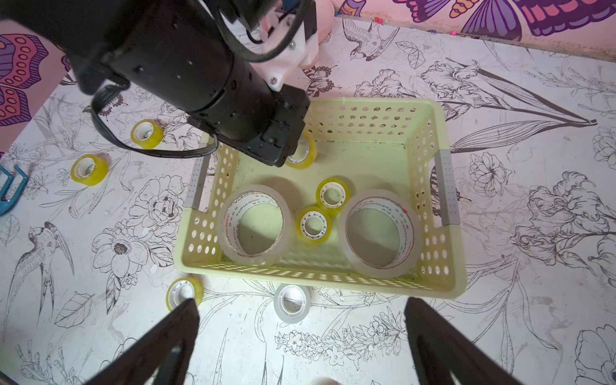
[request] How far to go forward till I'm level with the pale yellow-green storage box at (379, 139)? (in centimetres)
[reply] 27.6 cm.
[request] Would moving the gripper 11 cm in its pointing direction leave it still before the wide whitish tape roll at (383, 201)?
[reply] Yes.
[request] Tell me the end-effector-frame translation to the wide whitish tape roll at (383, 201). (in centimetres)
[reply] Right 10.3 cm, down 5.0 cm, forward 18.2 cm.
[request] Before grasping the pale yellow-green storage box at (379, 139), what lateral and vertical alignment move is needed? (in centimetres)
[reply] Right 11.9 cm, up 0.1 cm.
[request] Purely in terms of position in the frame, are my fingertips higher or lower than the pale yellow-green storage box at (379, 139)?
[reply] Lower.
